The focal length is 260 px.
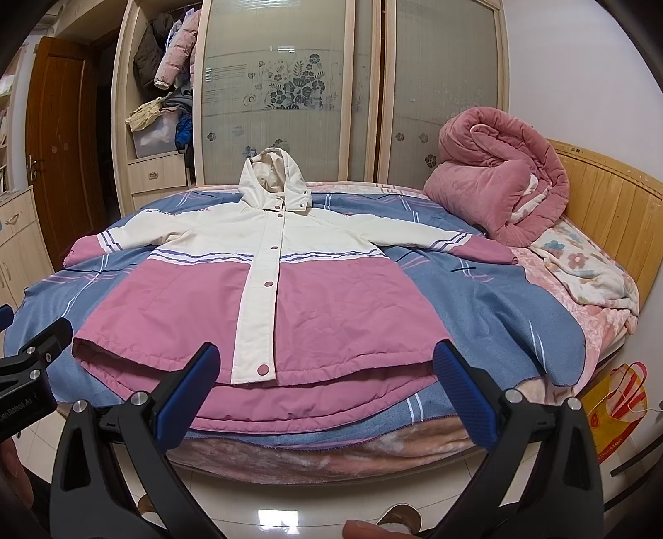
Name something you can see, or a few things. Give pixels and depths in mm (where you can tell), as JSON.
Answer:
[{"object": "rolled pink quilt", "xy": [502, 183], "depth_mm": 717}, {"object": "wooden headboard", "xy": [613, 216]}]

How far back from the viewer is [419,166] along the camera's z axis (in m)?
1.30

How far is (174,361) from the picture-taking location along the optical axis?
0.26 metres

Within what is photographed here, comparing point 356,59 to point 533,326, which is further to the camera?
point 356,59

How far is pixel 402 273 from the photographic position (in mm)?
457

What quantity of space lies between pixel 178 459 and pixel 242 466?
11.1 centimetres

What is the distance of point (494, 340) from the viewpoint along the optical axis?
0.36m

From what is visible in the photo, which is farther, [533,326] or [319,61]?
[319,61]

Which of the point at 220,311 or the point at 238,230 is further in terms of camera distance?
the point at 238,230

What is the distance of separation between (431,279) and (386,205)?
19.70 inches

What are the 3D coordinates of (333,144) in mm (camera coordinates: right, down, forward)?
(28, -646, 1204)

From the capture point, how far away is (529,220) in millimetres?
713

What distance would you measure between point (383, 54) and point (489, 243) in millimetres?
1144

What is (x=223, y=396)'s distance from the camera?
0.849 feet

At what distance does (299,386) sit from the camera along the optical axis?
11.15 inches

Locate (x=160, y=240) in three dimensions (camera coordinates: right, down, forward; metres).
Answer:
(-0.395, -0.071, 0.508)

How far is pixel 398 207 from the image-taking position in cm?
92.5

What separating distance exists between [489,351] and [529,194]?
0.77 metres
